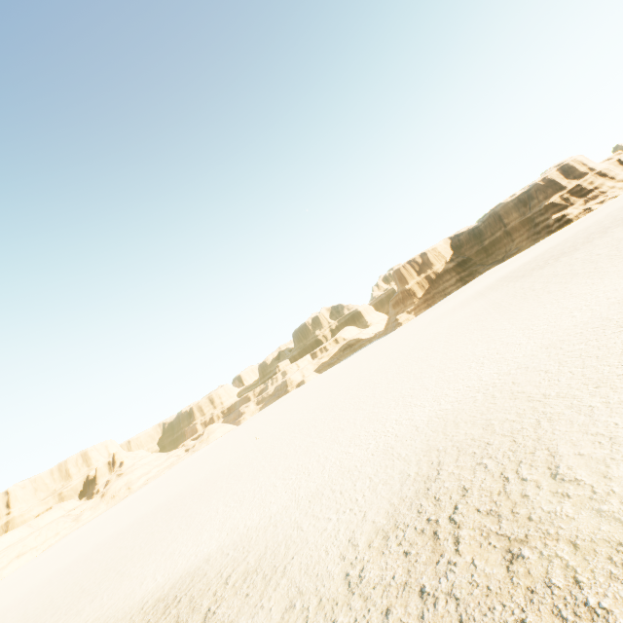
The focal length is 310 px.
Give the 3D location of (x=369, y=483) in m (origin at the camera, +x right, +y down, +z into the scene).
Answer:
(1.44, 4.27, 7.75)

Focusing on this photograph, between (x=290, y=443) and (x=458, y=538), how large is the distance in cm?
1595

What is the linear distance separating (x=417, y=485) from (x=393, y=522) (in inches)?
39.8

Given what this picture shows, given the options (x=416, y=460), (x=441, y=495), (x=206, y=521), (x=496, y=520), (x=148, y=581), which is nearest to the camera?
(x=496, y=520)

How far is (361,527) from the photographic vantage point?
6.14 meters

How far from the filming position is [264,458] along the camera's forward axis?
19500 mm

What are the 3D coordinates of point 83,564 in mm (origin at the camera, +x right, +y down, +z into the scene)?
(-16385, 18132, 22359)

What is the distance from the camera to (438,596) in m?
3.79

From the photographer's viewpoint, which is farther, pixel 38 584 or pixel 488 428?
pixel 38 584

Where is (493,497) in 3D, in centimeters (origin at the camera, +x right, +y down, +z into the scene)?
(280, 287, 480)

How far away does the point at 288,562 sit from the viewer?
6.51 metres

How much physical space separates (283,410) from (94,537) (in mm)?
27087

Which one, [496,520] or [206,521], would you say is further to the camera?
[206,521]

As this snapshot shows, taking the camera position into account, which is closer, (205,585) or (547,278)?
(205,585)

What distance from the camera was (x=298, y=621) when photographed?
4.75m

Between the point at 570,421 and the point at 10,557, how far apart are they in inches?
4177

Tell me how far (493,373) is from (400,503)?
5.86 m

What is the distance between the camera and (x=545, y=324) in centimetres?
1154

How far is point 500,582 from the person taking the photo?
350cm

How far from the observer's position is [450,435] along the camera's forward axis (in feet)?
25.0

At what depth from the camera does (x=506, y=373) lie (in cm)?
928

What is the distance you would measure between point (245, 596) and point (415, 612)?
13.5ft

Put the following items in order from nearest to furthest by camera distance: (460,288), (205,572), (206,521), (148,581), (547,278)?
(205,572) < (148,581) < (206,521) < (547,278) < (460,288)
